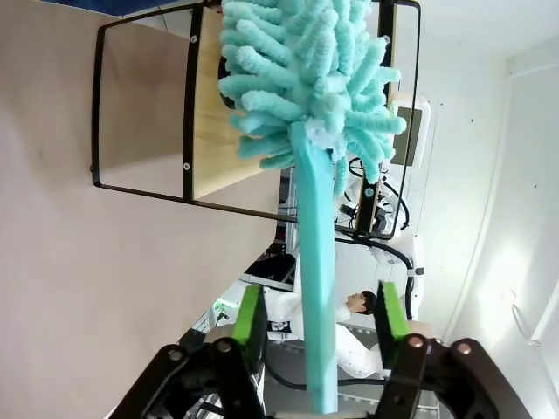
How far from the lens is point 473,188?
116.03 inches

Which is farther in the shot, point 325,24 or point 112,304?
point 112,304

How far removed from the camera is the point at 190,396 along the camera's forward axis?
0.09m

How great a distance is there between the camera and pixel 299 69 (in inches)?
4.63

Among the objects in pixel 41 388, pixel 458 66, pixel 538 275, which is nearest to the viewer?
pixel 41 388

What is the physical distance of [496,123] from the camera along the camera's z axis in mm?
2686

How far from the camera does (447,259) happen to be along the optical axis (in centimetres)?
321.6

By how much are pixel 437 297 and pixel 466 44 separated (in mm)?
2852

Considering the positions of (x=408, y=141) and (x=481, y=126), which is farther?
(x=481, y=126)

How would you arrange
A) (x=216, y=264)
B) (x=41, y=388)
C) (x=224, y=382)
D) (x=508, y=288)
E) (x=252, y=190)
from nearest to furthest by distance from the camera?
(x=224, y=382) < (x=41, y=388) < (x=216, y=264) < (x=252, y=190) < (x=508, y=288)

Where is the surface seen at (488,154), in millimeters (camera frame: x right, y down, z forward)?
(2193, -621, 2799)

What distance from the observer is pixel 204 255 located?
0.69 m

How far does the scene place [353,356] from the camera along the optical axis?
0.95 m

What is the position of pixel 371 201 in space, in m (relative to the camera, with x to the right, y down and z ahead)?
(0.077, -0.011, 0.261)

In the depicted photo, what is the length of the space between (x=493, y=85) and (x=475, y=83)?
0.21 m

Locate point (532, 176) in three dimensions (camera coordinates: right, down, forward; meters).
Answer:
(2.122, -0.313, 2.058)

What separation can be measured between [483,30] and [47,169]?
125.56 inches

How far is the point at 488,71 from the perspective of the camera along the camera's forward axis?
2.57m

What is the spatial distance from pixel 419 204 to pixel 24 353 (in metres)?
3.51

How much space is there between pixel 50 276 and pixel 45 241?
4.5 centimetres

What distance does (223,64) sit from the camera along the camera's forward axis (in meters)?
0.31

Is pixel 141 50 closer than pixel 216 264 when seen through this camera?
Yes

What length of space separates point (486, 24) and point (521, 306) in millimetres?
2377
